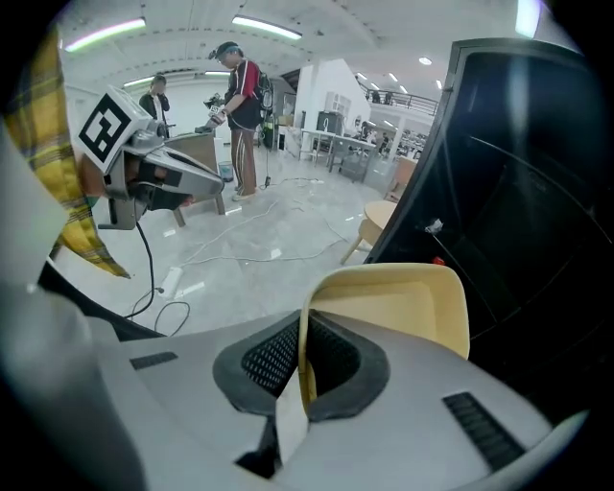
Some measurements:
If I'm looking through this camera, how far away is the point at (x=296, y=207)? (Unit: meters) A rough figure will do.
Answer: Roughly 1.62 meters.
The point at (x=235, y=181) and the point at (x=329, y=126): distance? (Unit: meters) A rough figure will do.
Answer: Roughly 2.76 meters.
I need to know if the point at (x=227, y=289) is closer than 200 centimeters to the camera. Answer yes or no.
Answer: Yes.
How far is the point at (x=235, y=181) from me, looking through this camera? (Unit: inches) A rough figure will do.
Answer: Roughly 76 inches.
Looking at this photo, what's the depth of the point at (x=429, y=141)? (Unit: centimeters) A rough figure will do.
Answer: Roughly 17 centimeters.
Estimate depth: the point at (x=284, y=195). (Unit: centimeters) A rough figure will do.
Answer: Roughly 182 centimeters.
